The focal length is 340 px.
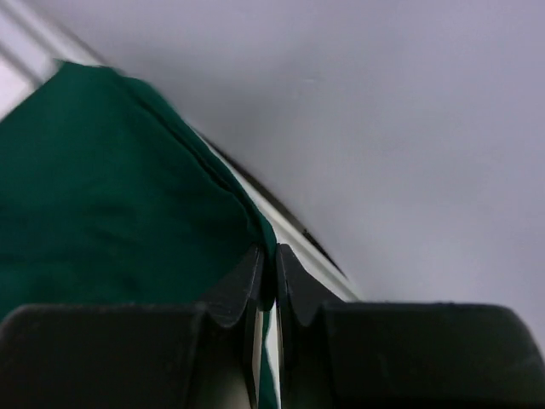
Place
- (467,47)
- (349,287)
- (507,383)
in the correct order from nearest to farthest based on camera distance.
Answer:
(507,383), (467,47), (349,287)

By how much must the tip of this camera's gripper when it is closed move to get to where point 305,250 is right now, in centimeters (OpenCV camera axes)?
(4.2, 3.6, 23.6)

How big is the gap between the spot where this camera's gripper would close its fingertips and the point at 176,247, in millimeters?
98

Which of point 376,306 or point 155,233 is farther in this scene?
point 155,233

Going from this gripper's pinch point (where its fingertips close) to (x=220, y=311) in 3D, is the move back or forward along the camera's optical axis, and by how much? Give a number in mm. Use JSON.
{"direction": "back", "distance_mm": 76}

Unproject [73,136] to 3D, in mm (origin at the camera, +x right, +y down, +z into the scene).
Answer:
(-124, -42, 209)

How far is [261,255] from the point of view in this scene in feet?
0.424

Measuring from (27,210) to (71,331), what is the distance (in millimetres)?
220

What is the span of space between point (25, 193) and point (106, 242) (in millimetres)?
56

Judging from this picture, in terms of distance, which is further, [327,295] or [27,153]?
[27,153]

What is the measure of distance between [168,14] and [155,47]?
0.040m

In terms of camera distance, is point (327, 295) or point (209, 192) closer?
point (327, 295)

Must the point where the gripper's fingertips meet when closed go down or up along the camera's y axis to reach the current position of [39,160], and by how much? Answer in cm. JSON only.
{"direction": "up", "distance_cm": 4.6}

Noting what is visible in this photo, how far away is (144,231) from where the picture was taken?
227mm

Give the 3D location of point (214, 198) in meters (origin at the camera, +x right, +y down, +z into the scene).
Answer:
(-0.034, -0.003, 0.203)

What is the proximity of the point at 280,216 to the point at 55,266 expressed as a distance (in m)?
0.233

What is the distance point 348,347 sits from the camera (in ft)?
0.100

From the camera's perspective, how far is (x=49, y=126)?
0.680 feet

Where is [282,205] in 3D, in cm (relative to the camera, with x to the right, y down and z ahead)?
(1.3, 0.3, 39.1)

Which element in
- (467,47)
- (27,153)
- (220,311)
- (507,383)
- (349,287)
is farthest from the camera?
(349,287)

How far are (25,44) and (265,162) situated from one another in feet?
0.762

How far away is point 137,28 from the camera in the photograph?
0.291 m

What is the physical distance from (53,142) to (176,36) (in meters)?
0.136

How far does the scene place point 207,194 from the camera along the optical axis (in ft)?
0.670

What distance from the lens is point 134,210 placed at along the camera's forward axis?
0.225m

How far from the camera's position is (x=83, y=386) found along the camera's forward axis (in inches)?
1.13

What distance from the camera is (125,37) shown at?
0.986 feet
